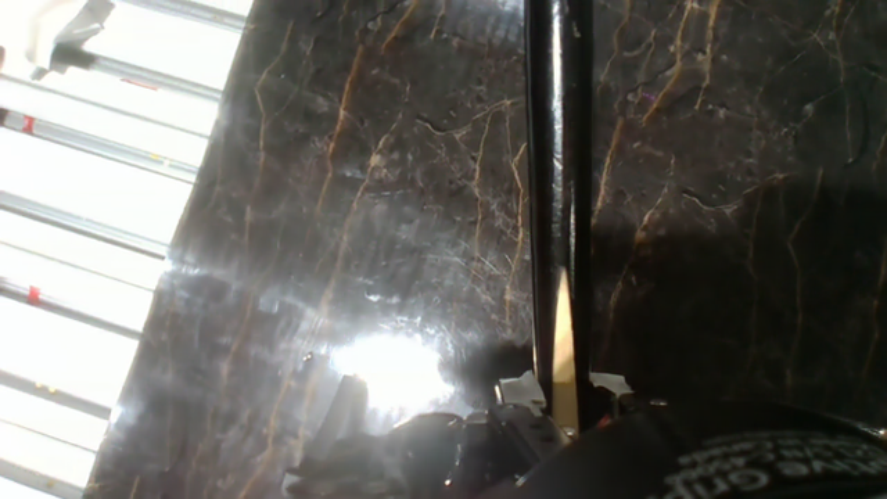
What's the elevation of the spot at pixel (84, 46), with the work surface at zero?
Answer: Its height is 0.0cm.
